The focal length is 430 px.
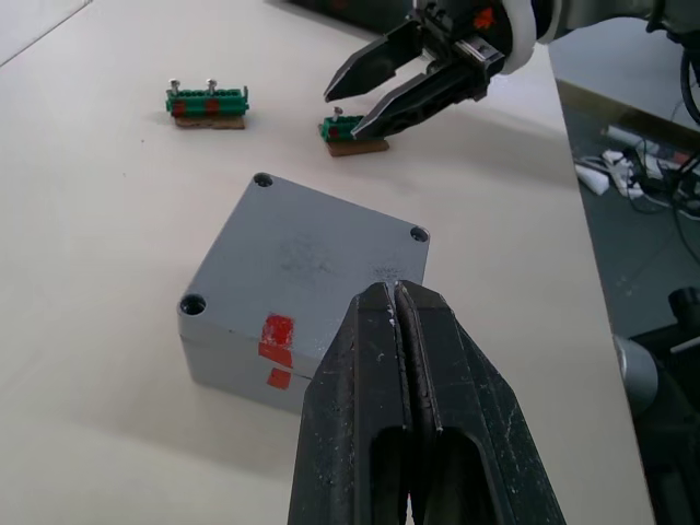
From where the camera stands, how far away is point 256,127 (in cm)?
27.7

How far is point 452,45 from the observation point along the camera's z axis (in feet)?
0.784

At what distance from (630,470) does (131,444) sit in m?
0.219

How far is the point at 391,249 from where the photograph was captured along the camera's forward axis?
0.161 meters

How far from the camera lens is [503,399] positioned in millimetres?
64

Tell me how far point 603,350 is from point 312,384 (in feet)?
0.745

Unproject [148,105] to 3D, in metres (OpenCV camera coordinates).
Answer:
(-0.128, -0.098, 0.268)

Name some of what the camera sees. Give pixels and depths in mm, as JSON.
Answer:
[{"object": "lid", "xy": [305, 257], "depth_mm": 153}]

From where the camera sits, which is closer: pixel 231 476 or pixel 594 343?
pixel 231 476

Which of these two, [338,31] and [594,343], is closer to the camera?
[594,343]

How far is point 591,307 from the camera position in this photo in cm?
25.6

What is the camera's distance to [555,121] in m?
0.377

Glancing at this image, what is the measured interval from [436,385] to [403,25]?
0.259m

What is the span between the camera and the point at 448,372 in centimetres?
6.4

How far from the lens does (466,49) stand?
0.233 m

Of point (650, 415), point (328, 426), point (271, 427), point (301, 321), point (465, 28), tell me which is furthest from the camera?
point (650, 415)

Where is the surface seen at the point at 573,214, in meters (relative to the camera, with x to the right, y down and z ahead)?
(0.157, -0.033, 0.304)

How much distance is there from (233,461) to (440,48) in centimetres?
24.0
